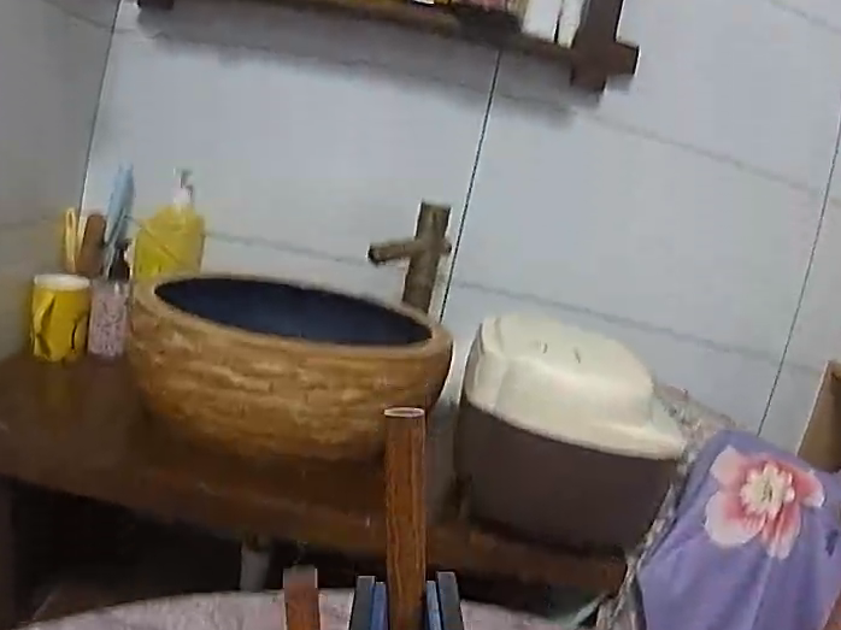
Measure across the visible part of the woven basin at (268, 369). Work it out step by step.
True size ≈ 33.6 cm
Edges: (128, 348), (437, 393)
Apparent size = √((437 − 128)² + (393 − 348)²) = 312 px
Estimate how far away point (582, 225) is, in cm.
108.7
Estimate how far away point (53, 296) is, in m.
0.912
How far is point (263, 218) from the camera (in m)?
1.071
